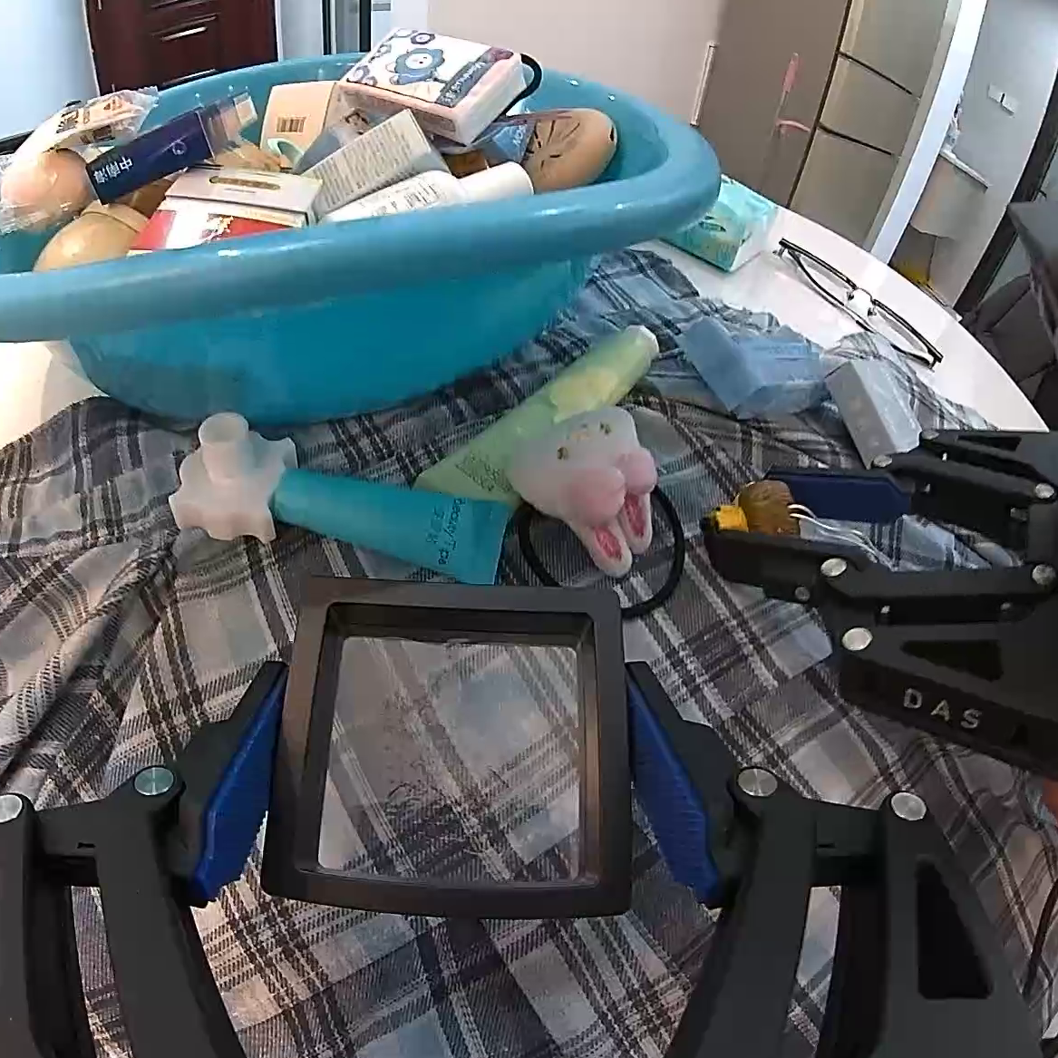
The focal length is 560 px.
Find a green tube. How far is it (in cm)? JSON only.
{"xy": [615, 363], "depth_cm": 20.0}
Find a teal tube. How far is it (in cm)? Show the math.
Location: (453, 535)
Edge pixels: (270, 507), (502, 545)
Size in the image = sqrt((502 - 270)^2 + (545 - 507)^2) = 235 px
True size: about 7.2 cm
Distance from the camera = focal length * true size / size in the image = 560 * 7.2 / 235 = 17.2 cm
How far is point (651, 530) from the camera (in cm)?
18.1
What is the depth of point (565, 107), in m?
0.237
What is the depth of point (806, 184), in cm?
113.1
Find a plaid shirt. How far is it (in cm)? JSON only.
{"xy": [85, 633], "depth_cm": 13.0}
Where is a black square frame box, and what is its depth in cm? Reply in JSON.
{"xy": [584, 621], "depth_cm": 11.4}
